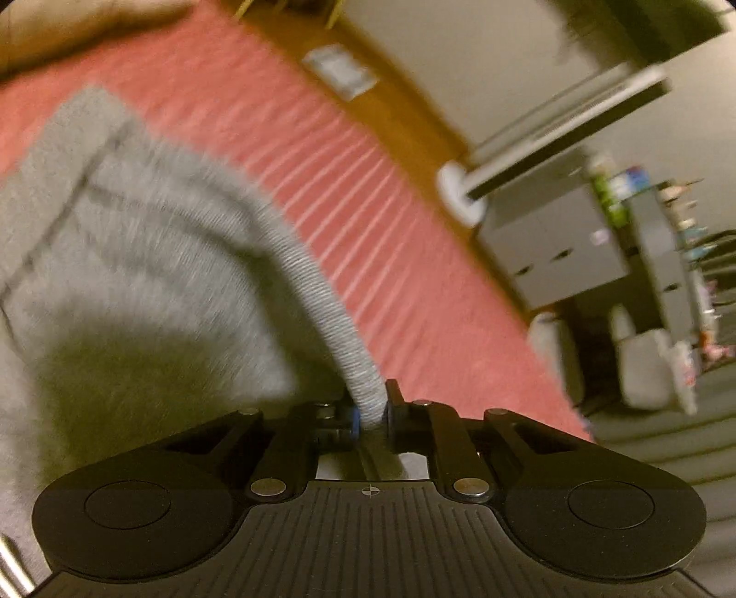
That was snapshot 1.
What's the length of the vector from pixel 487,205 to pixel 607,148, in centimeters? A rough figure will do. 62
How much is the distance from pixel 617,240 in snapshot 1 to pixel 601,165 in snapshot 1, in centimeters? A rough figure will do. 34
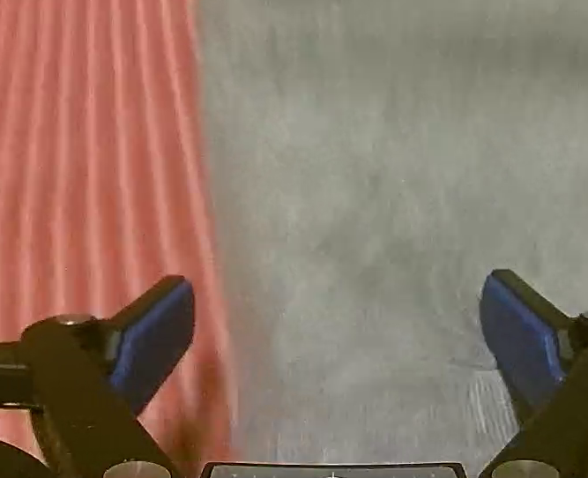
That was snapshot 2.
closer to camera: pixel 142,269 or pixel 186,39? pixel 142,269
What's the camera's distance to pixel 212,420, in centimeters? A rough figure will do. 19
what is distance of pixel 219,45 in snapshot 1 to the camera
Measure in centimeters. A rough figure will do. 21
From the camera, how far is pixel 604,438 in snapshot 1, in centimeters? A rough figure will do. 131
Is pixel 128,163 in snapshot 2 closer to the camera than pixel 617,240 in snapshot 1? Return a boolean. true
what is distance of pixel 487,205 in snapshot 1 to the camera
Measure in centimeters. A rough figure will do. 139
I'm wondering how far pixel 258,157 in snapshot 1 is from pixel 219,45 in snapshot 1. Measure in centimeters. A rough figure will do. 13
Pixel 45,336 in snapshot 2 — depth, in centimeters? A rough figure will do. 10
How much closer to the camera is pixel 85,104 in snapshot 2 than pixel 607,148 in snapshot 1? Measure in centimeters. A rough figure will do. 82
